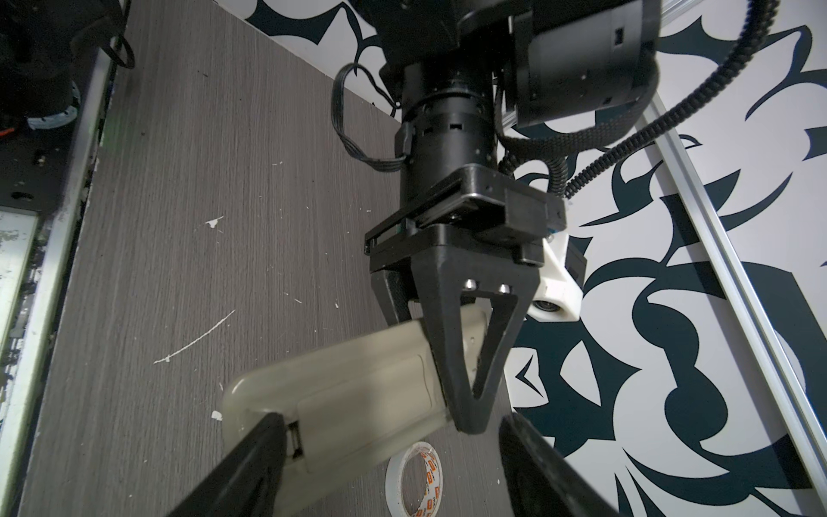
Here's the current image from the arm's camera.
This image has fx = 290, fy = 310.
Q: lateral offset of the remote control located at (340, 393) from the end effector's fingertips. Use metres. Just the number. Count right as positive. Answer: -0.019
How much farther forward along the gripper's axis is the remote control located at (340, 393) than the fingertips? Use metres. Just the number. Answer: 0.016
